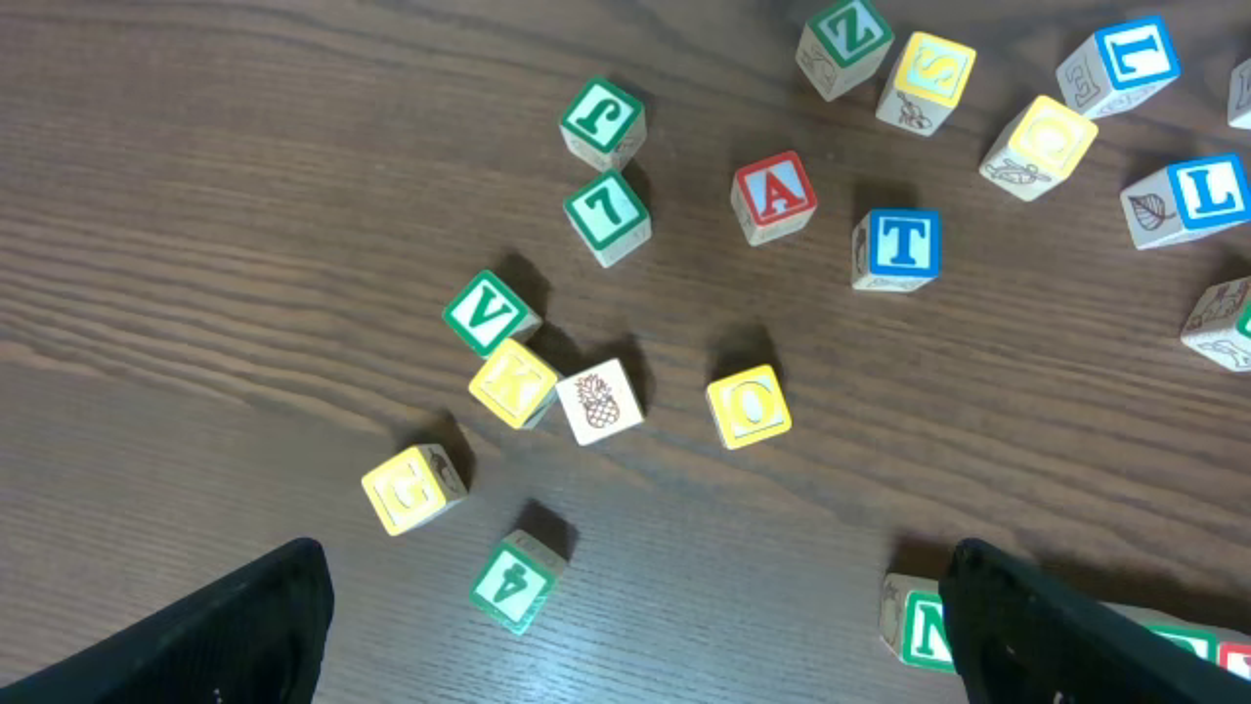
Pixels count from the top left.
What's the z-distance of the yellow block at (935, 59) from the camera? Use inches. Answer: 11.3 inches
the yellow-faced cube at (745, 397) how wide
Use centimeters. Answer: 3.0 centimeters
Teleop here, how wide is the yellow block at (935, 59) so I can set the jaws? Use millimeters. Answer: 30 millimeters
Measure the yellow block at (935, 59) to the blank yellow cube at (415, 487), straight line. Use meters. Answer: 0.303 meters
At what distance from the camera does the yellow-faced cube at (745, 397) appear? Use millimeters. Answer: 275 millimeters
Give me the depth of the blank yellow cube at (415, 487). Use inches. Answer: 11.0 inches
